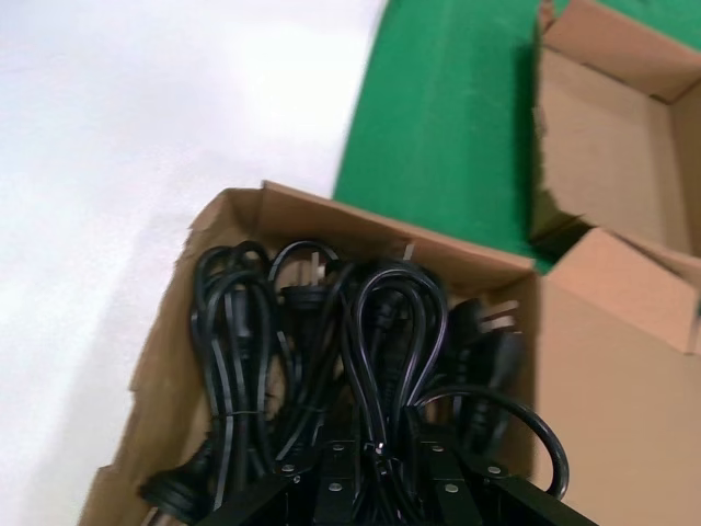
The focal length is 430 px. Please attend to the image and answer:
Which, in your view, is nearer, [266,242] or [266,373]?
[266,373]

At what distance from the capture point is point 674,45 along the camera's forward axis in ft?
1.383

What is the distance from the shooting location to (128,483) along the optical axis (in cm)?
19.6

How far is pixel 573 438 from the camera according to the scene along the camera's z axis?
0.249 metres

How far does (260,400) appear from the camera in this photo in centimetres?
21.6

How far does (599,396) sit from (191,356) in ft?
0.824

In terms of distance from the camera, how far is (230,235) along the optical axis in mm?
267

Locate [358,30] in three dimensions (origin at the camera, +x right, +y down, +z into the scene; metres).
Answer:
(0.005, -0.213, 0.385)

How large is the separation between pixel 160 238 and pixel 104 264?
35 millimetres

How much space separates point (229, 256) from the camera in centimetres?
24.6

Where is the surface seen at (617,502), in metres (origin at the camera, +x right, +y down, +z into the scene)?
(0.157, 0.141, 0.252)

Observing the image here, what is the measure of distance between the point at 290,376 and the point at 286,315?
3.5cm

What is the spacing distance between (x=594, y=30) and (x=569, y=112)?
85mm

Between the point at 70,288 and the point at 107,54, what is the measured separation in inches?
6.93

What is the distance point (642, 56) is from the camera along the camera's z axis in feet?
1.421

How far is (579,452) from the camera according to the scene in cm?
24.9

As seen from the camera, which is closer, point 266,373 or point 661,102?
point 266,373

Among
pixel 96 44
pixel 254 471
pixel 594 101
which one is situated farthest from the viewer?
pixel 594 101

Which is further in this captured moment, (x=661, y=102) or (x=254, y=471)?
(x=661, y=102)

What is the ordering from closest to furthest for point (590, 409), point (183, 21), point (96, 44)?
point (590, 409)
point (96, 44)
point (183, 21)

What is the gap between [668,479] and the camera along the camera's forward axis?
0.279 m

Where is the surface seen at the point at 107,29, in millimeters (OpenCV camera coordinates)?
(-181, -174, 313)

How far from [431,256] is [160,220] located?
0.175 metres
